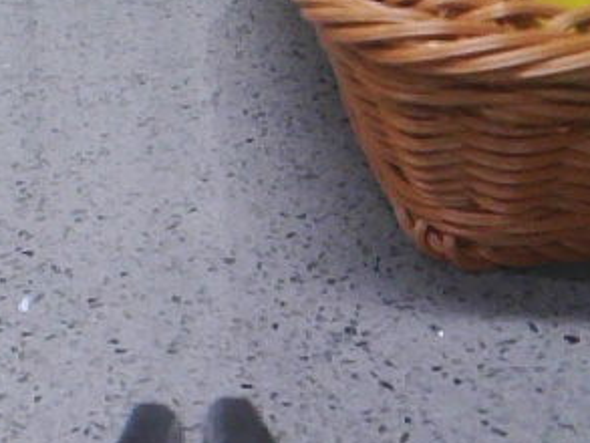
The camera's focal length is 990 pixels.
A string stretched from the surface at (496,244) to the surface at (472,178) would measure 21 millimetres.
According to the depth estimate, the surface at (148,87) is 291 millimetres from the camera.
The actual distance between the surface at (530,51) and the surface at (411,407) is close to 68 millimetres.
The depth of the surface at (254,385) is 190 millimetres.
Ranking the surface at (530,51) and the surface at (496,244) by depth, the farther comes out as the surface at (496,244).
